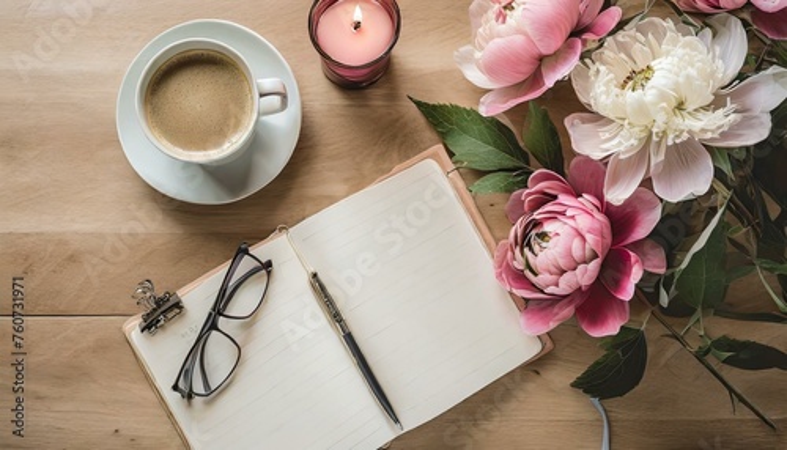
Query: Determine the physical width of the white saucer at [241, 167]. No need to be exact.
Result: 145 millimetres.
Query: Determine the physical width of the blank notebook page at [416, 291]. No need to be exact.
Result: 124 millimetres.
Query: Determine the physical width of the white coffee cup at [203, 101]. No need to be exact.
Result: 95 millimetres.
Query: The black pen at [353, 345], length end to end? No need to be exact.
Result: 141 millimetres.
Query: Along whichever side is longest, how long is the pen clip at [328, 301]? No need to be exact.
Result: 55 millimetres.
Query: Next: overall length of the blank notebook page at [416, 291]. No need to be exact.
Result: 183 millimetres.
